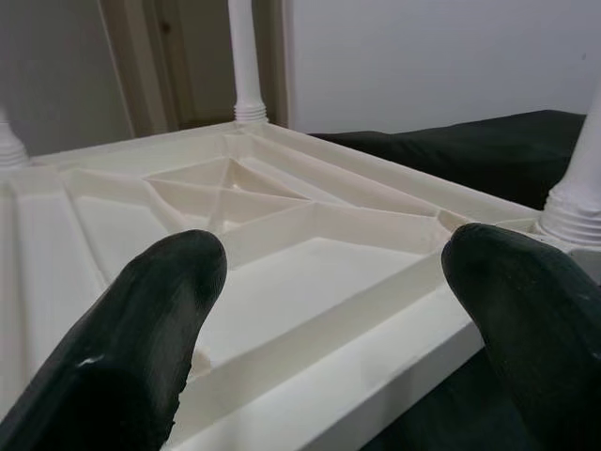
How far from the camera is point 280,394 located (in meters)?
0.171

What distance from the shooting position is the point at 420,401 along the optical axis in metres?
0.180

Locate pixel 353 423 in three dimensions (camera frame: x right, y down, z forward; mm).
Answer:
(20, 81, 160)

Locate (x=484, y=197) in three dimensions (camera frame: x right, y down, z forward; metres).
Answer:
(0.134, -0.022, 0.291)

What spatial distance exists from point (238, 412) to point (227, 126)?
1.427 ft

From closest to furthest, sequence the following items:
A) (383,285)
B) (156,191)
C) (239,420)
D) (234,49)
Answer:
(239,420), (383,285), (156,191), (234,49)

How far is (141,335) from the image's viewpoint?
62 millimetres

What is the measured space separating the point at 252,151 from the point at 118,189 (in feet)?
0.625

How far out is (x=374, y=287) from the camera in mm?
204

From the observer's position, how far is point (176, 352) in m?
0.073

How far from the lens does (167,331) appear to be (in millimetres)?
68

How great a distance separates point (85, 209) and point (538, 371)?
1.220 feet

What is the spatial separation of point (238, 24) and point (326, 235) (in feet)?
1.259

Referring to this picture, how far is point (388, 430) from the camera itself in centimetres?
16.8

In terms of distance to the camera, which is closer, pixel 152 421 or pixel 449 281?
pixel 152 421

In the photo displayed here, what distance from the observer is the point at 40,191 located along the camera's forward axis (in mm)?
355

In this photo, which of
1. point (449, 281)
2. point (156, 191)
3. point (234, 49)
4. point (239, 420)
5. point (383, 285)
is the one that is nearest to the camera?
point (449, 281)

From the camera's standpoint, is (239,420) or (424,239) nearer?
(239,420)

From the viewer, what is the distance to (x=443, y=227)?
277 millimetres

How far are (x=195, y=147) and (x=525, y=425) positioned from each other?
0.440 metres

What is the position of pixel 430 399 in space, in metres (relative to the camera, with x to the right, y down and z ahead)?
(0.058, 0.080, 0.180)

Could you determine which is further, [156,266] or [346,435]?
[346,435]

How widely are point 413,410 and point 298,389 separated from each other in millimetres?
54
